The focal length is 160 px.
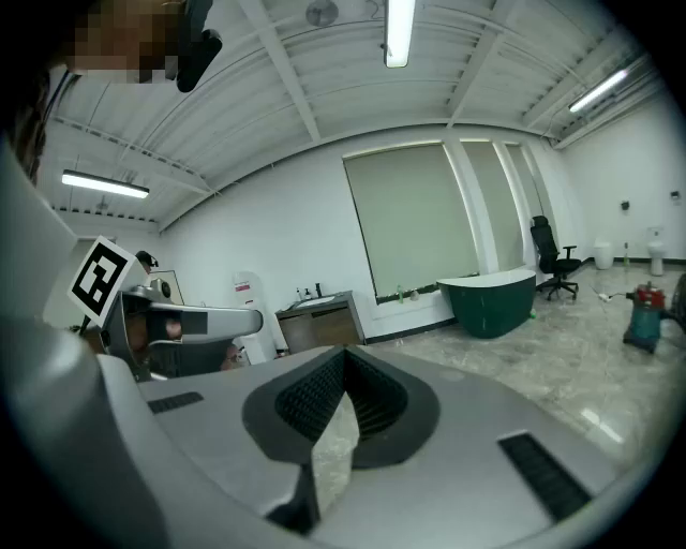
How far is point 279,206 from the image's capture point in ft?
6.911

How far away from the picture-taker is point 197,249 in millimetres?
2366

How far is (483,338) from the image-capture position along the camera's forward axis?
4.376ft

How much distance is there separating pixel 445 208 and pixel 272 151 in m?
2.567

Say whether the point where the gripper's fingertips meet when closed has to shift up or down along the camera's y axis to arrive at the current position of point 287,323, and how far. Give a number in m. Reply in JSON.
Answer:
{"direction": "down", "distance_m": 0.524}

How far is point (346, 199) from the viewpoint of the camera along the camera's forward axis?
1996 millimetres

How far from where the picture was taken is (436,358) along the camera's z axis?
53.09 inches

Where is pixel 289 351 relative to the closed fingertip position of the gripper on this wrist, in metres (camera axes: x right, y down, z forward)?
(-0.620, 0.864, 1.544)

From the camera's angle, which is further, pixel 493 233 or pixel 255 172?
pixel 255 172

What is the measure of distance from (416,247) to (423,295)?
0.660 metres

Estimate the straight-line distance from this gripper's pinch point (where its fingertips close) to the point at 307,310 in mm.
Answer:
1588

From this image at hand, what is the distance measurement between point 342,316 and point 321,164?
6.575ft

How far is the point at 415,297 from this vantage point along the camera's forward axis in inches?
78.08

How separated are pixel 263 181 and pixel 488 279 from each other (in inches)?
134.11

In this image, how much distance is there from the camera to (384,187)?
6.752 ft

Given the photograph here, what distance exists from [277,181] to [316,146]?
77.7 centimetres

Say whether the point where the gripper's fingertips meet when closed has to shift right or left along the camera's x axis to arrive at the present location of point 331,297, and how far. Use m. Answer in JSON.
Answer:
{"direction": "left", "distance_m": 0.155}

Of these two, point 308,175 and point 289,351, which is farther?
point 308,175

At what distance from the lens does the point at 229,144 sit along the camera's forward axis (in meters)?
1.549

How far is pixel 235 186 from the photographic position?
219.2 centimetres

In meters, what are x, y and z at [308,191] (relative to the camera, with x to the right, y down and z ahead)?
(-0.513, -1.061, 2.051)

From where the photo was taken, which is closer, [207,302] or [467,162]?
[467,162]

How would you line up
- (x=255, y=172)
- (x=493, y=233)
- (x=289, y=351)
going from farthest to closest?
(x=255, y=172) → (x=493, y=233) → (x=289, y=351)

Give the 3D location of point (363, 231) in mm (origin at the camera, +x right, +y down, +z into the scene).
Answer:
(242, -515, 2135)

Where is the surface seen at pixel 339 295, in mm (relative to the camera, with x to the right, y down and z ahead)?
(-76, 299, 1843)

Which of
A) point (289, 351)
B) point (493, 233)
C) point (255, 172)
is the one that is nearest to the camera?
point (289, 351)

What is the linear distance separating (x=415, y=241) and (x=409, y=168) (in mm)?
1058
